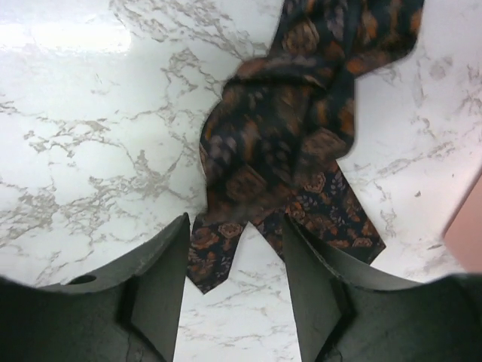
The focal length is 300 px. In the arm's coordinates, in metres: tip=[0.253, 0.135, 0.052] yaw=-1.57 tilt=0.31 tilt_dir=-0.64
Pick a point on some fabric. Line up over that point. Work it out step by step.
Fabric: pixel (339, 45)
Going straight down, the gripper lands at: (222, 175)
Gap right in the image: about 0.055 m
Gap up in the image: about 0.076 m
Image right, in the arm's axes = (cos(yaw), sin(yaw)) = (cos(-1.57), sin(-1.57)) = (0.001, -1.000)
Image up, in the arm's axes = (-sin(yaw), cos(yaw)) = (1.000, 0.001)
Move = gap right * image right + gap up * image up = 0.055 * (0.001, -1.000) + 0.076 * (1.000, 0.001) = (0.076, -0.055) m
New position = tip + move = (0.253, 0.135) + (0.076, -0.055) = (0.329, 0.080) m
Length of the move = sqrt(0.076^2 + (-0.055)^2) = 0.094 m
Lined up before the move (within 0.02 m)? 0.094 >= 0.02, so no
